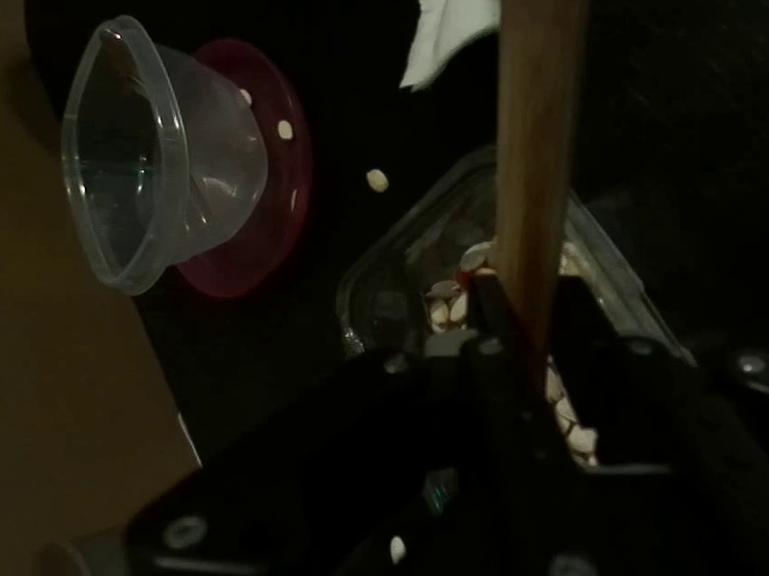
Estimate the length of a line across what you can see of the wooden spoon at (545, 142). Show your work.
Real size ≈ 1.5 cm
Endpoints: (497, 141), (573, 143)
Size in pixels = √((573 - 497)² + (143 - 141)²) = 76 px
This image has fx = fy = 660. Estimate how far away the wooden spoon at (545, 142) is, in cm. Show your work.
Distance from the camera = focal length · real size / size in pixels = 660 · 1.5 / 76 = 13.0 cm
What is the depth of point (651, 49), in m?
0.293
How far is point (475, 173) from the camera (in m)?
0.278
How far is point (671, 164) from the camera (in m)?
0.288
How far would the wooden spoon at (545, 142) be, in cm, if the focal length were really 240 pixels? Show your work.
Distance from the camera = focal length · real size / size in pixels = 240 · 1.5 / 76 = 4.7 cm
